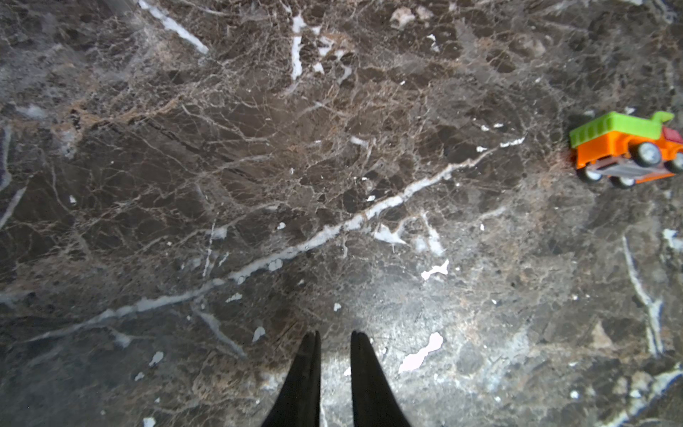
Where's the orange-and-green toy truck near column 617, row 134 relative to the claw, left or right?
Pretty sure it's right.

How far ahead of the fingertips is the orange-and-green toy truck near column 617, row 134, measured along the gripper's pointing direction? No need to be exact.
Approx. 7 centimeters.

